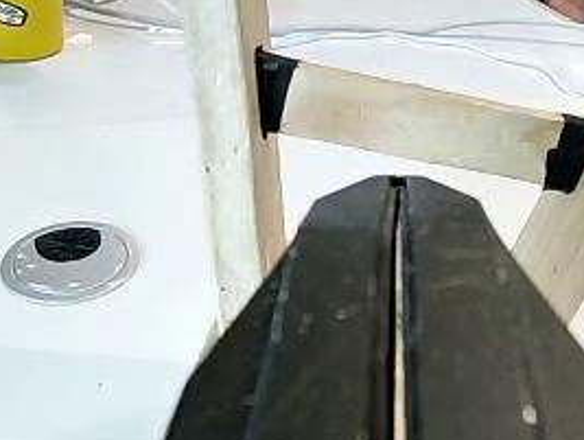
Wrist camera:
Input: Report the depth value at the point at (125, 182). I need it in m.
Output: 0.367 meters.
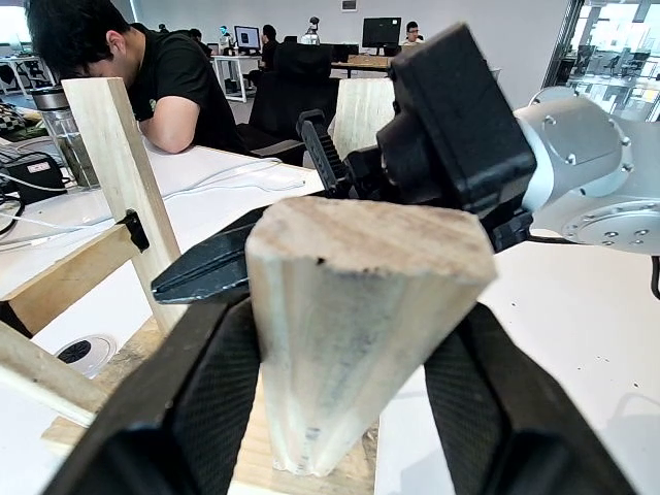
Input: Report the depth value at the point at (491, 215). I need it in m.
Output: 0.151 meters.
